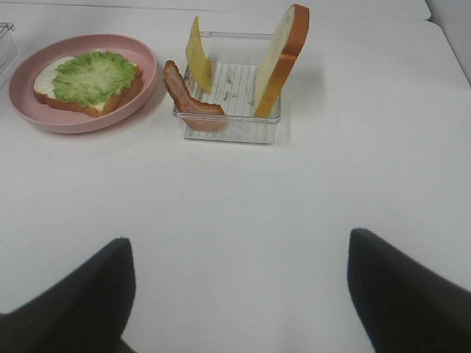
<question>Which way would a fan aimed from the bacon strip at (x=187, y=104) at the bread at (x=288, y=38) push the air, right or left as seen by the camera?</question>
<answer>Right</answer>
<question>In the camera image, which way should you move to go from the bacon strip at (x=187, y=104) toward the bread at (x=288, y=38), left or right?</question>
<answer>Right</answer>
<question>If this image loads line by line from the top down, which of the bacon strip at (x=187, y=104) or the bread at (x=288, y=38) appears on screen first?</question>
<answer>The bread</answer>
<question>Reading the photo row by row from the top, which of the bread at (x=288, y=38) or the bacon strip at (x=187, y=104) would you reach first?</question>
<answer>The bread</answer>
